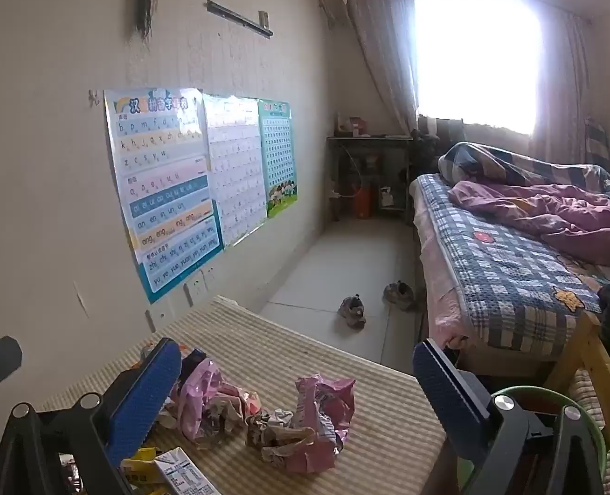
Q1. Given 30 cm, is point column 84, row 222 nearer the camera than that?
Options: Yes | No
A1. No

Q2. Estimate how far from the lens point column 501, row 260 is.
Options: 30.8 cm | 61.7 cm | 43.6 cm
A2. 61.7 cm

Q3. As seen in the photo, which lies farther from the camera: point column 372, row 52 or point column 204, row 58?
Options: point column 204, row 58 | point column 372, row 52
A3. point column 372, row 52

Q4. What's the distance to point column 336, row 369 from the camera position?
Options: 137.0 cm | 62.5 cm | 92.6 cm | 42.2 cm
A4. 42.2 cm

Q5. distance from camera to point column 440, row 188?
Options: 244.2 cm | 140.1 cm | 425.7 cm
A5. 140.1 cm

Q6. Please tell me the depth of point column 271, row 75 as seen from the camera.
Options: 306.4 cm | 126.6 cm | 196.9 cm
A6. 126.6 cm

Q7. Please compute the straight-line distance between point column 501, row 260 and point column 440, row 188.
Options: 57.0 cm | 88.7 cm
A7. 88.7 cm

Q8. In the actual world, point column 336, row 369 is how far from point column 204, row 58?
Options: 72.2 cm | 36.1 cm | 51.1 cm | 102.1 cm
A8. 102.1 cm

